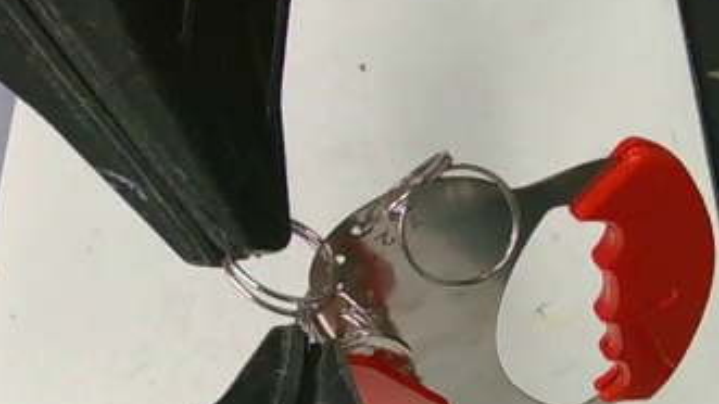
| fingertip advance needed to reach the small red tag located at (394, 394) (millimetres) | 7 |
| the small red tag located at (394, 394) lateral offset from jaws (millimetres; positive means left) | -17 |
